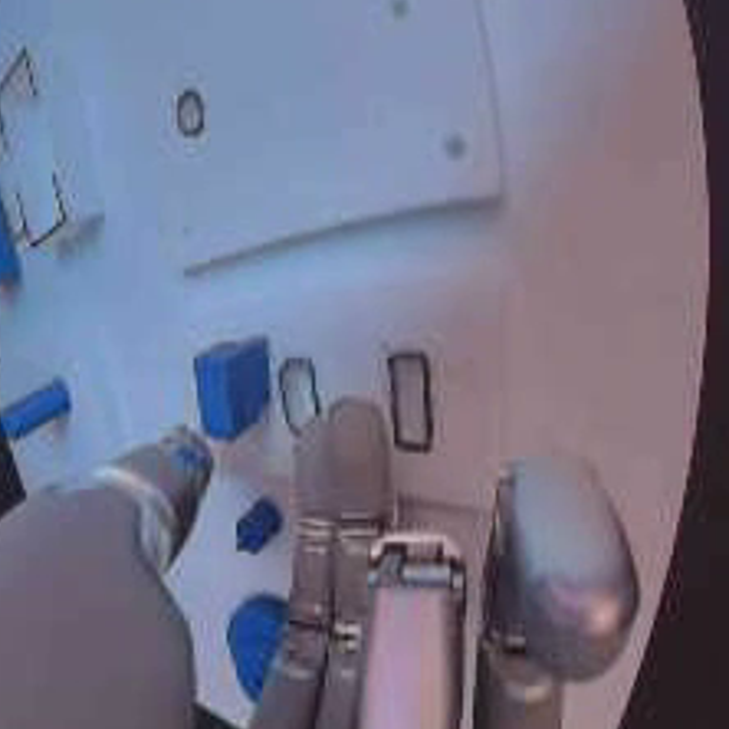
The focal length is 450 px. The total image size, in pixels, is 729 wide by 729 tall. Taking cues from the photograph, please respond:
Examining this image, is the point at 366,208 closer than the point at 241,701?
Yes

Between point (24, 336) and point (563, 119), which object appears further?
point (24, 336)

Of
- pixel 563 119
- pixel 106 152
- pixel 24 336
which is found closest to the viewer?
pixel 563 119

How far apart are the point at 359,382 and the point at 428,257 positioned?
3.6 cm

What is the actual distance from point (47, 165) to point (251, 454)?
0.440 feet

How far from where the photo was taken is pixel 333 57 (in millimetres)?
116

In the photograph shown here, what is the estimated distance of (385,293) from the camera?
13.0 centimetres

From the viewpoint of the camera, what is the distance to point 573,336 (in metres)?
0.114

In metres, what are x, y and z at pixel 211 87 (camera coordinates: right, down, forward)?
(-0.043, -0.074, 0.132)

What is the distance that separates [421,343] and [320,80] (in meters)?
0.064

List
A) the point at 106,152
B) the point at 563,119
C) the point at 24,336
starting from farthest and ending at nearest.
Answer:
the point at 24,336
the point at 106,152
the point at 563,119

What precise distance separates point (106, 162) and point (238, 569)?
0.160 m

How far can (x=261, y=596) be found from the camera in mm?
190

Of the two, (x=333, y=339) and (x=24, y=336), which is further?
(x=24, y=336)

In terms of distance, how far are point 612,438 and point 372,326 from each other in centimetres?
7.0

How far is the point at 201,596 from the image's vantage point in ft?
0.705

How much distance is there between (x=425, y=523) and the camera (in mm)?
140

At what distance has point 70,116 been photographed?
15.7 centimetres

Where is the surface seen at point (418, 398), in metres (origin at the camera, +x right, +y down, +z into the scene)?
(0.016, 0.007, 0.130)

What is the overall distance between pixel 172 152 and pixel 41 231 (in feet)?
0.261

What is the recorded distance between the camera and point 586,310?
111 millimetres

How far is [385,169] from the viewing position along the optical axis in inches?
4.65

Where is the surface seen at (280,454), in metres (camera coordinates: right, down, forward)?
(-0.030, 0.026, 0.157)
